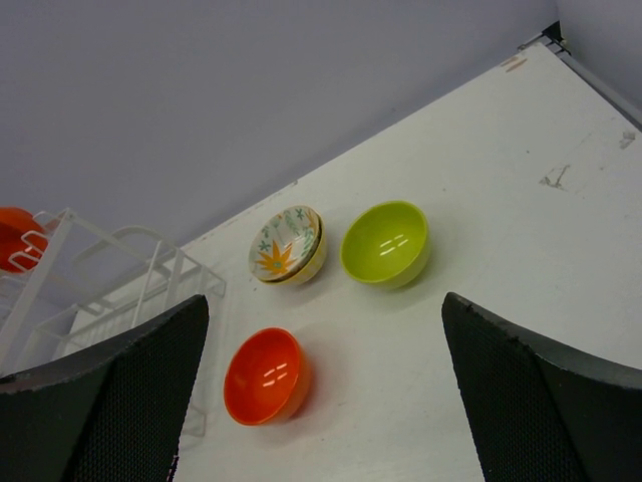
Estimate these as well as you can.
What is the remaining forward travel for the fingers to reach the orange bowl at x=268, y=377, in inches?
About 4.1 in.
Gripper needs to go left or right to reach the lime-green bowl at x=386, y=243?
Right.
hmm, the orange bowl at x=268, y=377... left of my hand or right?
Left.
How much more forward travel do the fingers need to be level with the lime-green bowl at x=386, y=243, in inches?
About 9.3 in.
